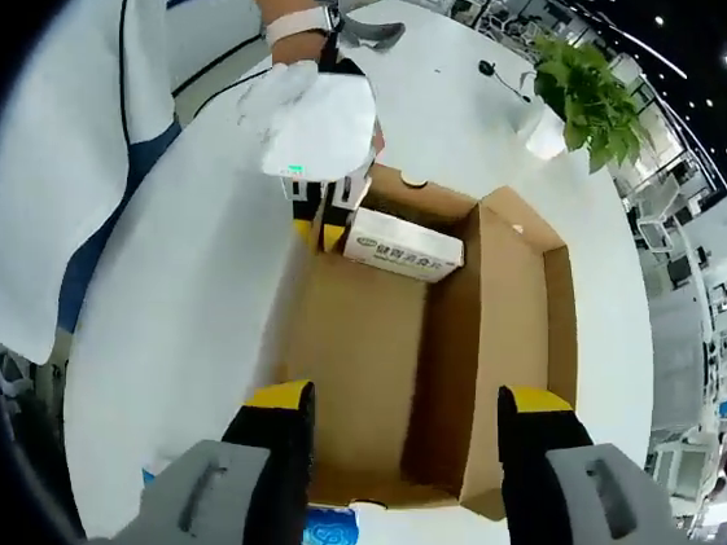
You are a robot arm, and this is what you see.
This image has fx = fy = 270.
Question: Can you tell if the point at [377, 104] is closer to the camera than the point at [404, 286]?
(1) No (2) Yes
Answer: 1

Question: The point at [550, 209] farther than the point at [185, 367] by?
(1) 13.3 cm (2) 23.6 cm
Answer: 2

Question: Compute the depth of the point at [346, 203] in camera coordinates.
(1) 66.2 cm (2) 39.8 cm (3) 110.1 cm (4) 23.9 cm
Answer: 4

